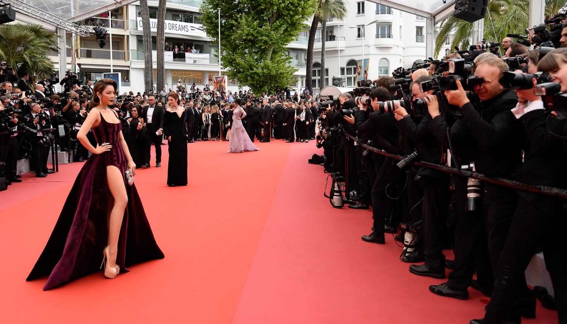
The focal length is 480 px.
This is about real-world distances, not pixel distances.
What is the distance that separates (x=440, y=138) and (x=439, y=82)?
21.0 inches

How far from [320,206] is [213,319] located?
4511 millimetres

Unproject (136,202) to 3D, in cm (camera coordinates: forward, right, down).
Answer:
(515, -159, 43)

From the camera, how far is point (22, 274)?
193 inches

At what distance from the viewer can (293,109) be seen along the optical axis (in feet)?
74.7

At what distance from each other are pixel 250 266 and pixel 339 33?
5154 centimetres

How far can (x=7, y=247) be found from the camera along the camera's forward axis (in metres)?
5.82

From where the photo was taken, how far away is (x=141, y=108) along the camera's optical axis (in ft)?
45.2

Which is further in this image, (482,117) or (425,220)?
(425,220)

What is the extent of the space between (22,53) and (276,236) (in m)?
18.4

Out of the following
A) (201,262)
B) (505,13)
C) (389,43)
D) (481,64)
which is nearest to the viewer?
(481,64)

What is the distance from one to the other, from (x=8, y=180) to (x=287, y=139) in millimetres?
14750

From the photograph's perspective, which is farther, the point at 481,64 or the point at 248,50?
the point at 248,50

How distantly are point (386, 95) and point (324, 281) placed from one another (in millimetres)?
2498

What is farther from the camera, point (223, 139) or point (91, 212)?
point (223, 139)

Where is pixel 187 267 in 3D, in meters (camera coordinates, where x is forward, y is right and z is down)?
(5.06, -1.02, 1.12)

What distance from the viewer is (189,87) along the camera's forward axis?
4747cm

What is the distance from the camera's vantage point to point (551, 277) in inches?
122

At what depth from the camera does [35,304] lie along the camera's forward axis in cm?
416

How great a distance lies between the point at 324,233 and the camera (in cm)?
638

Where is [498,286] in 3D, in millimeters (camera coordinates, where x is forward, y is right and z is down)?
(3199, 1443, 839)

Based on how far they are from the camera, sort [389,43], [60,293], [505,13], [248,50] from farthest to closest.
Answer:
[389,43]
[248,50]
[505,13]
[60,293]

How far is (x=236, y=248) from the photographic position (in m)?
5.72
